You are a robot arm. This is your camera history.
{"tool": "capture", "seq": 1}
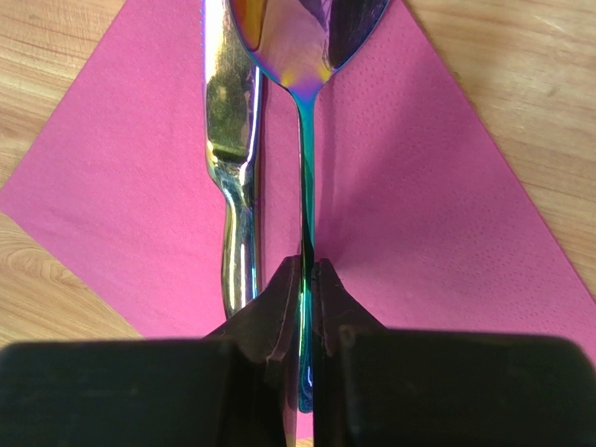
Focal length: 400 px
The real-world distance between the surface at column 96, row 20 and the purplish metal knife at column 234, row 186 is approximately 0.07 m.
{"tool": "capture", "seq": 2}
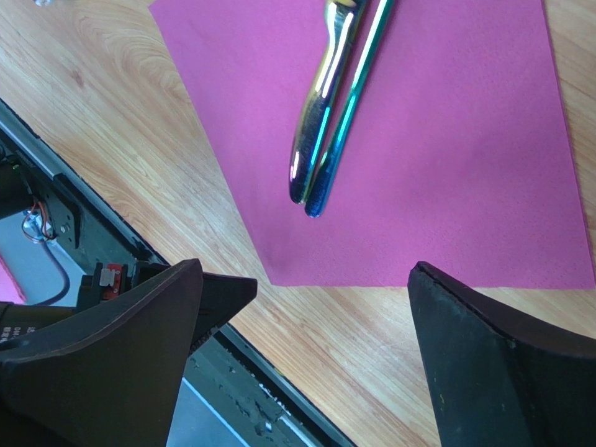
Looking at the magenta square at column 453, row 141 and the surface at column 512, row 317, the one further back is the magenta square at column 453, row 141.
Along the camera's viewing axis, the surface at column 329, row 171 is 0.22 m out.
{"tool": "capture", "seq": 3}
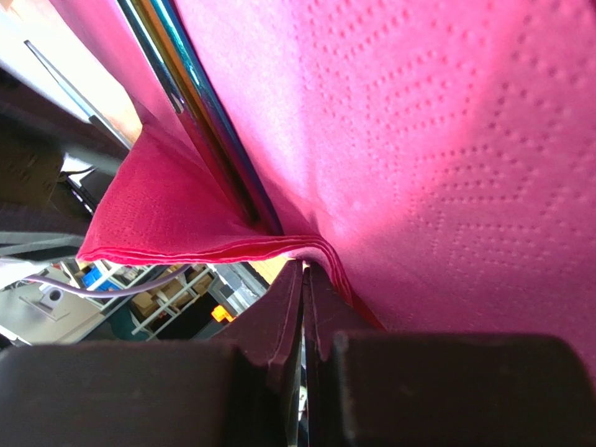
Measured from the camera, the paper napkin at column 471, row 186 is 0.05 m away.
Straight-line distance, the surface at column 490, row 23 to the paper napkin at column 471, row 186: 0.02 m.
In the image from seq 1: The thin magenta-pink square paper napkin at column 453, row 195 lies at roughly 0.12 m from the camera.
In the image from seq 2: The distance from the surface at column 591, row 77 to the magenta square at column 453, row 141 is 0.05 m.
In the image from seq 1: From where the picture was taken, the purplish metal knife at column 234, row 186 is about 0.14 m away.
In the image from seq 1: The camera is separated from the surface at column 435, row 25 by 0.10 m.
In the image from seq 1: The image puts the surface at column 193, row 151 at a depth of 0.14 m.
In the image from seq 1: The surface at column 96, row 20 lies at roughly 0.13 m from the camera.
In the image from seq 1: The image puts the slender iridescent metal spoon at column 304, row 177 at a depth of 0.13 m.
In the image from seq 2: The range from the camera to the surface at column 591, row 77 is 0.14 m.
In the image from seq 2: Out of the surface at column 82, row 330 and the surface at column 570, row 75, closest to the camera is the surface at column 82, row 330.
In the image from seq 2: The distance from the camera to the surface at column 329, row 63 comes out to 0.19 m.
